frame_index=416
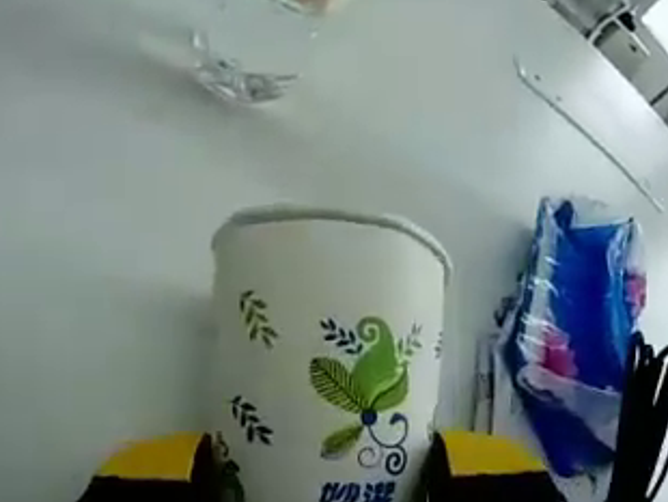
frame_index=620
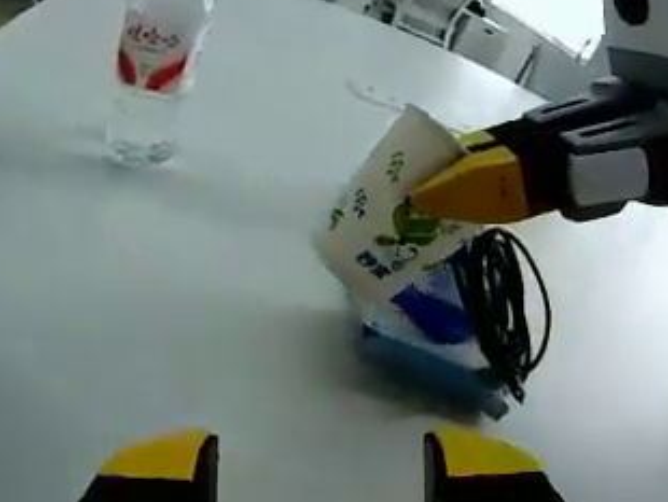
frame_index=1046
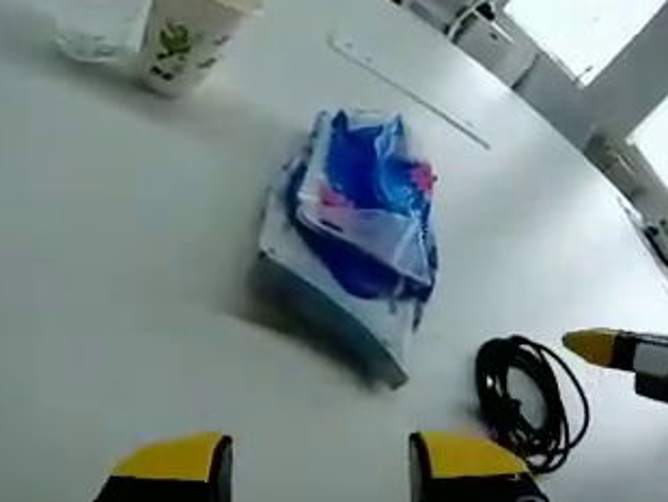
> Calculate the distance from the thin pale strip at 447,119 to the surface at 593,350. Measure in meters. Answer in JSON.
{"estimate_m": 0.408}
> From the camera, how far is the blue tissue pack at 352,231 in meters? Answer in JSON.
{"estimate_m": 0.268}
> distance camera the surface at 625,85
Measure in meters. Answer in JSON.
{"estimate_m": 2.591}
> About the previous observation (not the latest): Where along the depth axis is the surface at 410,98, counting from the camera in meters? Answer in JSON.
{"estimate_m": 0.638}
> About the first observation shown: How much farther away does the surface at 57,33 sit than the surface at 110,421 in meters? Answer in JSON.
{"estimate_m": 0.053}
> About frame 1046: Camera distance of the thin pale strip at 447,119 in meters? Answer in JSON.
{"estimate_m": 0.606}
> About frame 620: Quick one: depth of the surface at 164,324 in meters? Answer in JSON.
{"estimate_m": 0.217}
